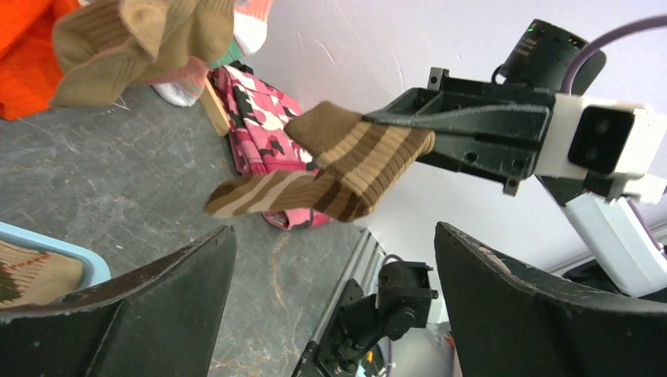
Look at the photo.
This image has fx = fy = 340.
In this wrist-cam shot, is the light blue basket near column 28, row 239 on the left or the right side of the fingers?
left
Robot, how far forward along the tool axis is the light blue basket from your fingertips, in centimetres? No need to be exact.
2
